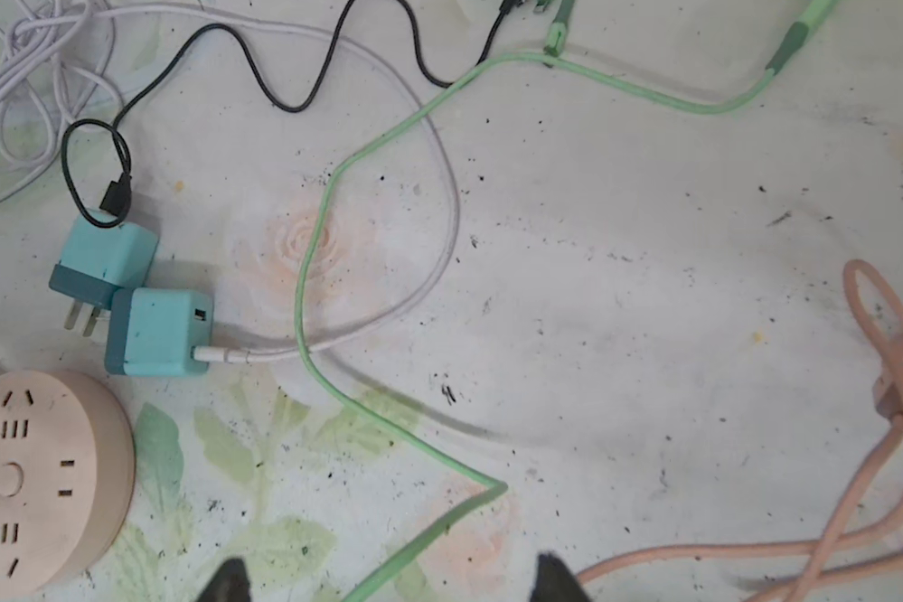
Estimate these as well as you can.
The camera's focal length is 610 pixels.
Is the plug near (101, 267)'s pixel x-coordinate greater than half the image width?
No.

Nudging the plug sideways with fingers on its right side in the camera's view: toward the gripper or away from the gripper?
Away from the gripper.

